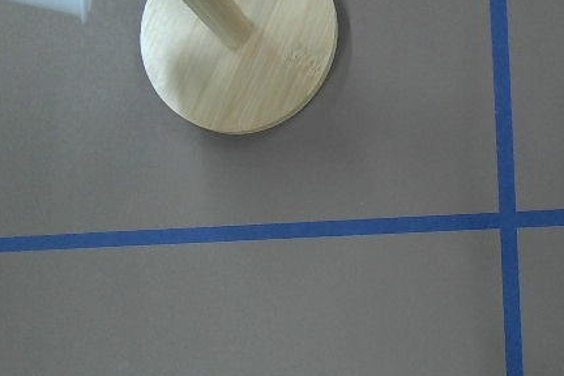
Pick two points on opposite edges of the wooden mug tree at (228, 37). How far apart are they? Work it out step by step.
Real span ≈ 12.7 cm
Edges: (140, 37), (336, 37)
Apparent span = 336 - 140 = 196 px
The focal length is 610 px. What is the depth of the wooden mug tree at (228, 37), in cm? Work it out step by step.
Depth = focal length · real span / apparent span = 610 · 12.7 / 196 = 39.5 cm
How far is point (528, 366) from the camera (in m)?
0.365
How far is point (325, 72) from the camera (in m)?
0.374
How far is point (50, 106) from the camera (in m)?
0.409
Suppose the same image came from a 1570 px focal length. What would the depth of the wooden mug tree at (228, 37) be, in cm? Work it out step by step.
Depth = focal length · real span / apparent span = 1570 · 12.7 / 196 = 101.7 cm
